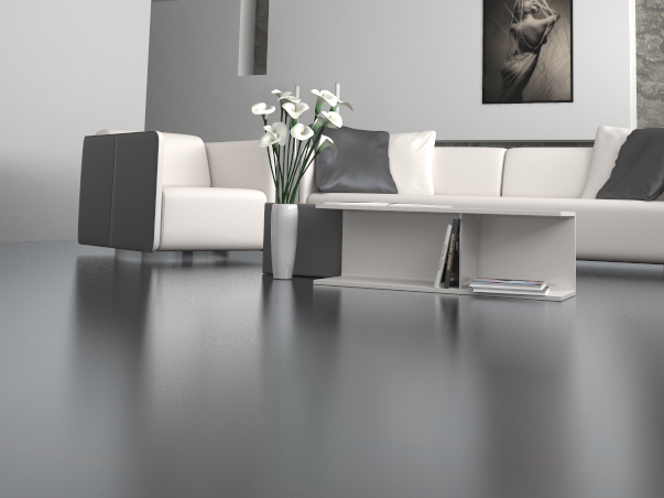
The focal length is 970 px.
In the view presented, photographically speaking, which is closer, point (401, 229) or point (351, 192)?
point (401, 229)

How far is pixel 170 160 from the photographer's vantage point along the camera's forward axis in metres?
5.58

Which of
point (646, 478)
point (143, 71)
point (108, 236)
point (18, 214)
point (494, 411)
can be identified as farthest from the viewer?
point (143, 71)

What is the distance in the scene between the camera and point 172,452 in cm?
131

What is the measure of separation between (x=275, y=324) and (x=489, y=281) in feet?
4.22

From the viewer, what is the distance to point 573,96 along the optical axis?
7.65m

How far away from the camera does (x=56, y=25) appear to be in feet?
22.2

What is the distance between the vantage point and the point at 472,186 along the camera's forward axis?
20.0 ft

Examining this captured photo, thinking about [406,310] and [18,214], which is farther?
[18,214]

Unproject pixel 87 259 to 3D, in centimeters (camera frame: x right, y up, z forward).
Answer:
(-124, -5, 499)

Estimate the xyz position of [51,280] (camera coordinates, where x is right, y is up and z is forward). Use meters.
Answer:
(-1.06, -0.12, 3.73)

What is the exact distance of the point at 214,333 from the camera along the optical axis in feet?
7.96

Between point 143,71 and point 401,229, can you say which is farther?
point 143,71

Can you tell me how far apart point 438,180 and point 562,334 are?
11.9ft

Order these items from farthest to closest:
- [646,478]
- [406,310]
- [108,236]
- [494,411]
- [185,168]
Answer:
[185,168]
[108,236]
[406,310]
[494,411]
[646,478]

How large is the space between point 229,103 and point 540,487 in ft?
26.6

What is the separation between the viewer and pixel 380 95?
27.5ft

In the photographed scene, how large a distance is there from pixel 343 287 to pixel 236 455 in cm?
256

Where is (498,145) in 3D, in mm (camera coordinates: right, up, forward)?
(1410, 869, 8226)

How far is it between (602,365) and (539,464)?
0.88 meters

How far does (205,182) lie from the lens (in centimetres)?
571

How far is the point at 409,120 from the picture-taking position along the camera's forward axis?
27.1ft

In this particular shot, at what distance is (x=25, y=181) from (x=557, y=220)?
4.11 m
